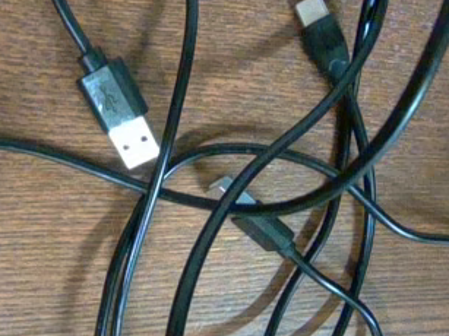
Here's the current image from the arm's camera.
Measured along its longest side, the plug @ (107, 84) is about 4 centimetres.
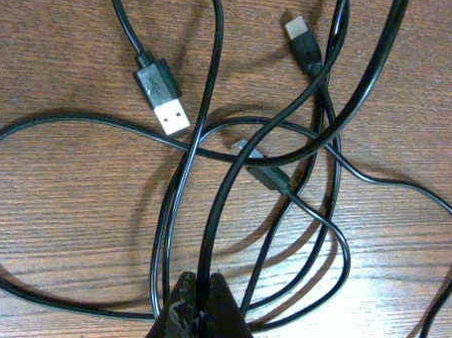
Measured along its longest side, the USB plug @ (154, 75) is about 4 centimetres.
